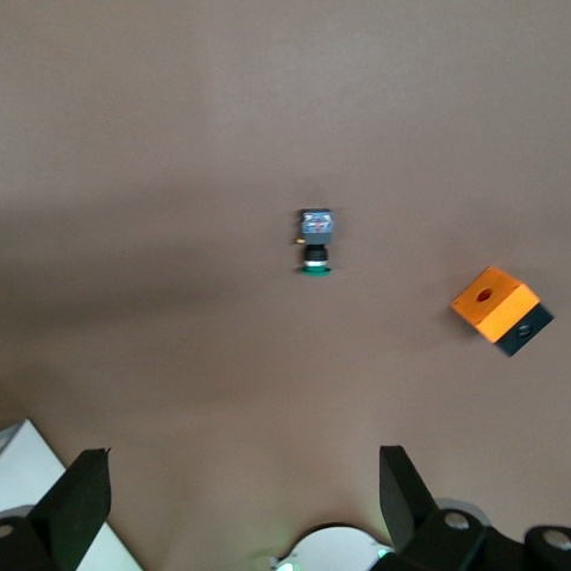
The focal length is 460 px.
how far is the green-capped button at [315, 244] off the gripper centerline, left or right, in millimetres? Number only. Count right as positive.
63
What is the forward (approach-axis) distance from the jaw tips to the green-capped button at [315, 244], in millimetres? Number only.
389
